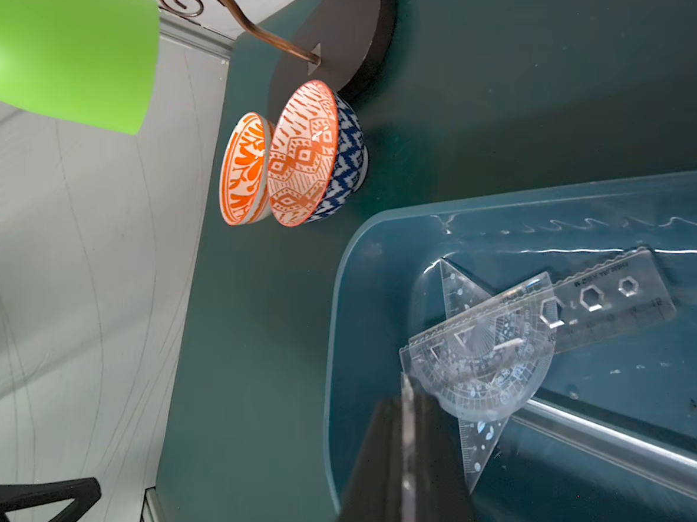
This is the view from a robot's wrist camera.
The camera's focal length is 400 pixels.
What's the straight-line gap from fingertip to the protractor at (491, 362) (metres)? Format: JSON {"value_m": 0.15}
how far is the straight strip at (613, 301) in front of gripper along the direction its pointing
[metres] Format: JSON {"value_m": 0.09}
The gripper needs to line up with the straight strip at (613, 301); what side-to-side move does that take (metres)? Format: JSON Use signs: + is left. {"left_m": -0.10}
